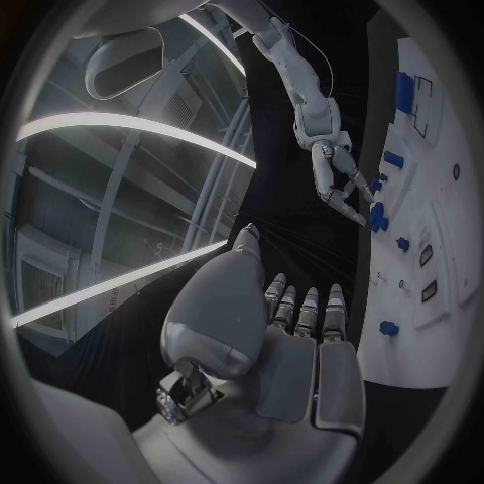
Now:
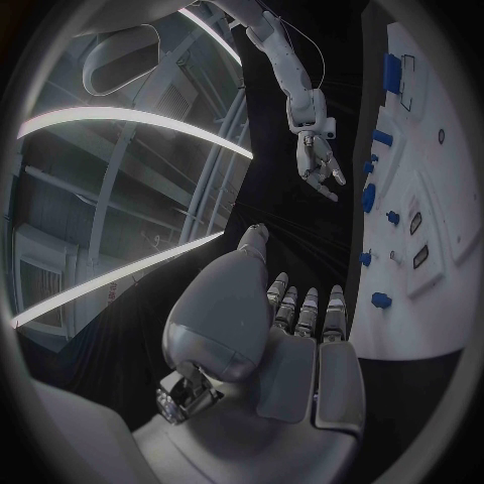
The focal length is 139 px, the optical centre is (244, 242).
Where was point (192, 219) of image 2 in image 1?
[195, 227]
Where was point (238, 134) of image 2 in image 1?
[241, 144]
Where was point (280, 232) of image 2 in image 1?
[284, 243]
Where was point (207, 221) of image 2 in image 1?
[210, 229]
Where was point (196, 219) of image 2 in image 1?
[199, 227]
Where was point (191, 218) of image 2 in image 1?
[194, 226]
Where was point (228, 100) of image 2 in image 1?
[231, 110]
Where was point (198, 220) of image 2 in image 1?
[201, 228]
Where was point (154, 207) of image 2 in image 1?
[157, 214]
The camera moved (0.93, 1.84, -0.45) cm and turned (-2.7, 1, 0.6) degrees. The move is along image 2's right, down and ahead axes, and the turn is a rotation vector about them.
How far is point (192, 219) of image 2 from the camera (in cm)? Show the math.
In image 1: (195, 227)
Lens distortion: small
Corrected for the turn = (195, 227) rotated by (2.7, -1, -0.6) degrees = (192, 221)
Disparity in y = 221 - 219 = 2 px, too small to triangulate
Estimated depth ~ 234.7 cm
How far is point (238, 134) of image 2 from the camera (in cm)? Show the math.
In image 1: (241, 144)
Lens distortion: too large to triangulate
Estimated depth ~ 245.3 cm
